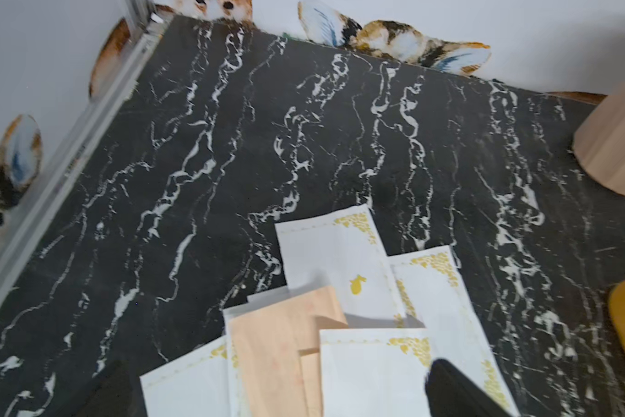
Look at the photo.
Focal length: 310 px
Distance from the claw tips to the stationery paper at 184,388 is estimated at 21.1 cm.
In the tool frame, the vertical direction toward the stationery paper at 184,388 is down.
